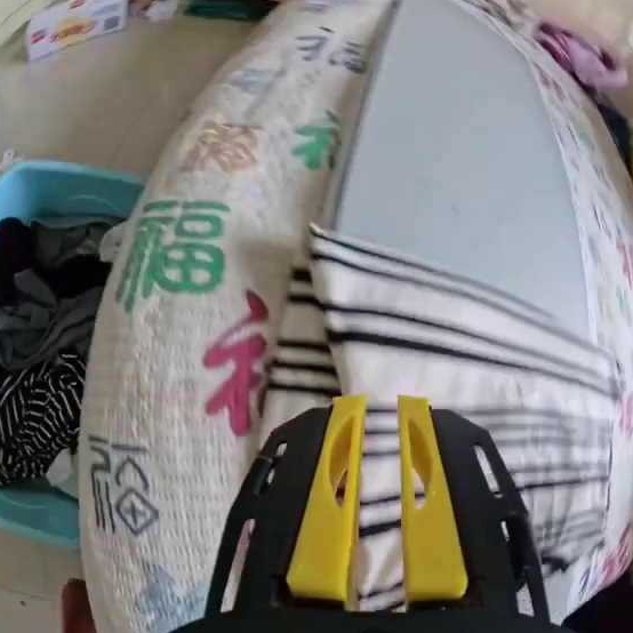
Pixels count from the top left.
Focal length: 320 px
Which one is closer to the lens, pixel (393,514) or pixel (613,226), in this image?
pixel (393,514)
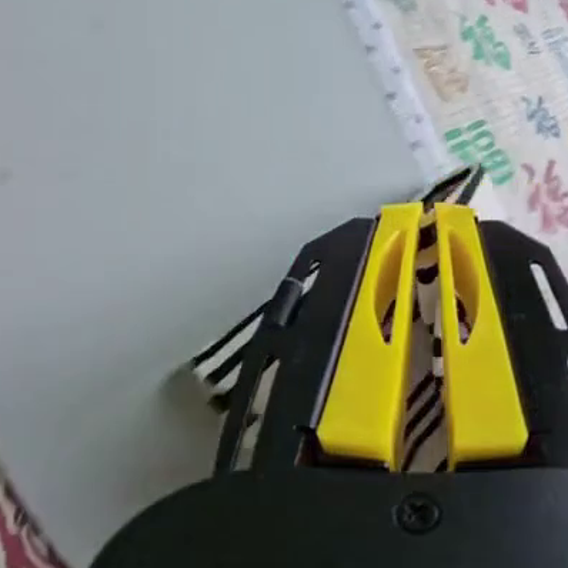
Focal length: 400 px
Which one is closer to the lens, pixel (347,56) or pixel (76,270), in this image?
pixel (76,270)
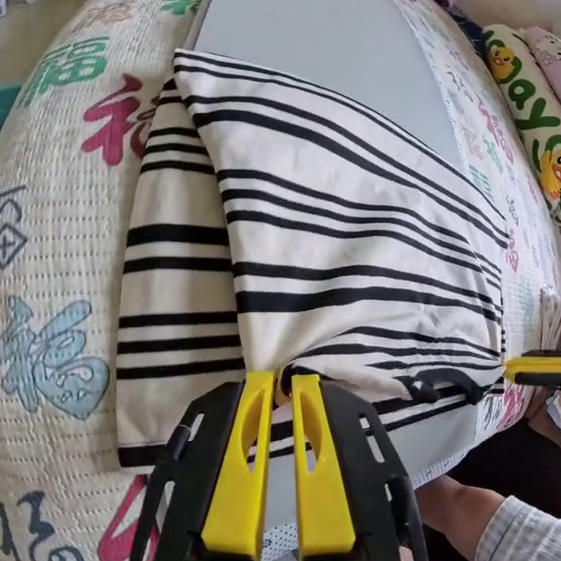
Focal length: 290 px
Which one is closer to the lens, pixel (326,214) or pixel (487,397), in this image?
pixel (326,214)
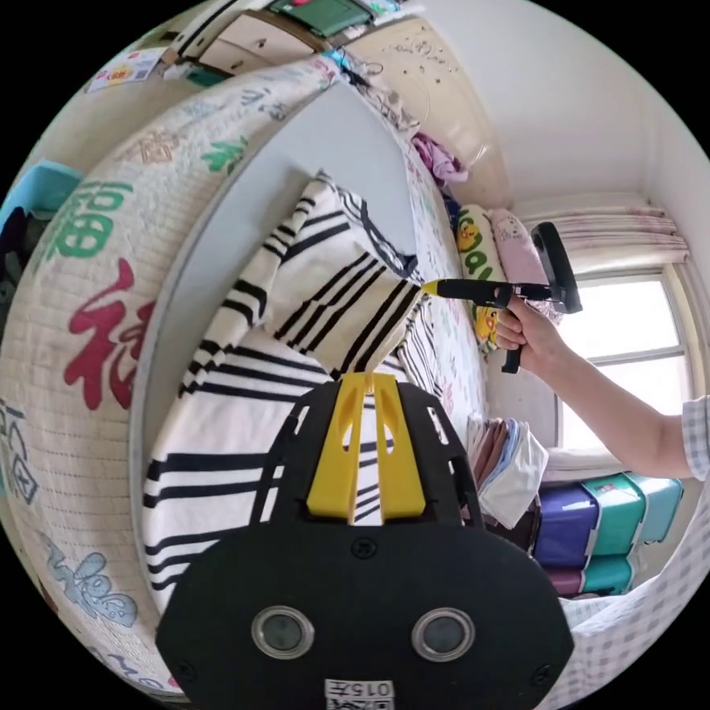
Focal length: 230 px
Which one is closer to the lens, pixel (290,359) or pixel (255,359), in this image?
pixel (255,359)
